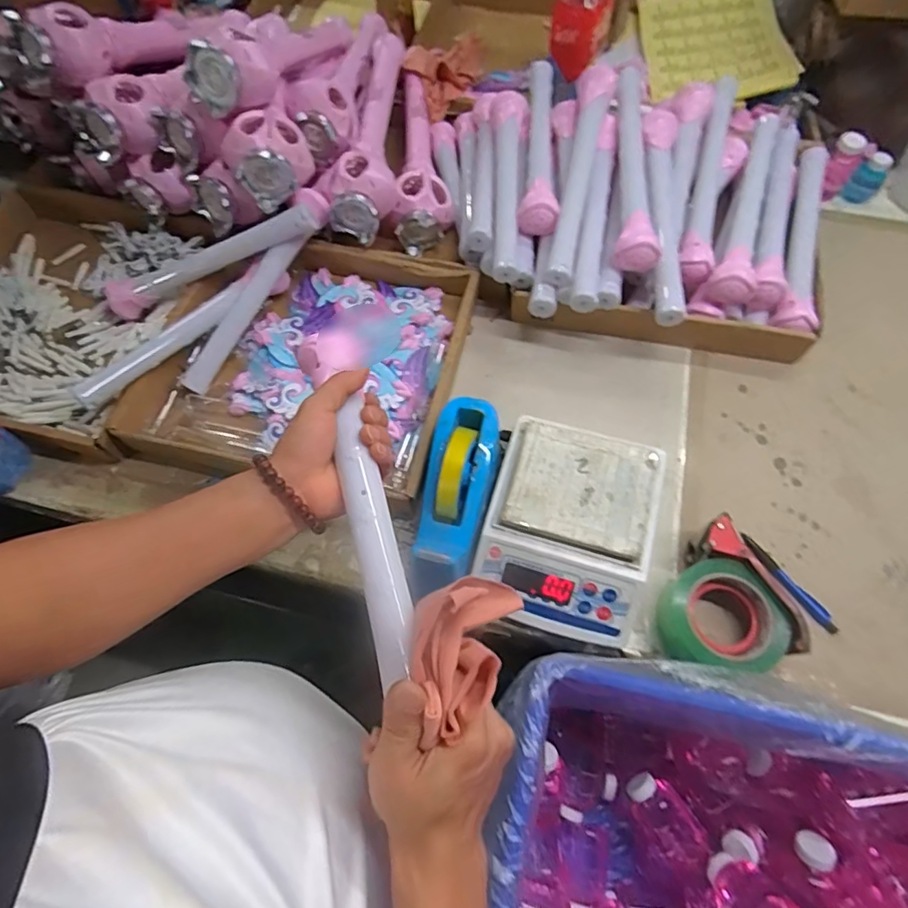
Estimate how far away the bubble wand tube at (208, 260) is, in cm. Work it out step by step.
Edge pixels: (109, 308), (326, 203)
Real size ≈ 32.4 cm
Size in the image = √((326 - 109)² + (308 - 203)²) = 241 px
Focal length ≈ 540 px
Depth = focal length · real size / size in the image = 540 · 32.4 / 241 = 72.6 cm
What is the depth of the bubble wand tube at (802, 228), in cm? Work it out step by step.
Edge pixels: (825, 149), (793, 329)
Real size ≈ 24.5 cm
Size in the image = √((825 - 793)² + (329 - 149)²) = 183 px
Depth = focal length · real size / size in the image = 540 · 24.5 / 183 = 72.3 cm
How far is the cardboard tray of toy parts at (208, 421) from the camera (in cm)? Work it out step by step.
Edge pixels: (112, 404), (425, 460)
Real size ≈ 41.3 cm
Size in the image = √((425 - 112)² + (460 - 404)²) = 318 px
Depth = focal length · real size / size in the image = 540 · 41.3 / 318 = 70.1 cm
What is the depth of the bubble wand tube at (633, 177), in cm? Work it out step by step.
Edge pixels: (639, 71), (634, 273)
Real size ≈ 26.0 cm
Size in the image = √((639 - 634)² + (273 - 71)²) = 202 px
Depth = focal length · real size / size in the image = 540 · 26.0 / 202 = 69.5 cm
